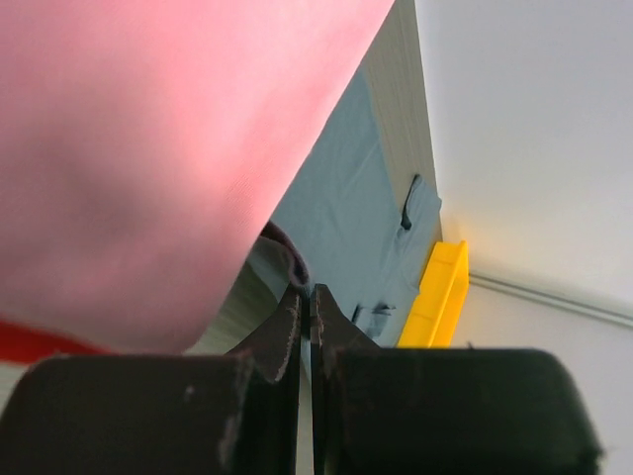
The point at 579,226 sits 690 mm from the camera.
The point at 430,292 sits 782 mm from the camera.
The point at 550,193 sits 652 mm from the camera.
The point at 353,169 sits 428 mm from the camera.
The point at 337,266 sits 449 mm from the camera.
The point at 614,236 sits 669 mm from the camera.
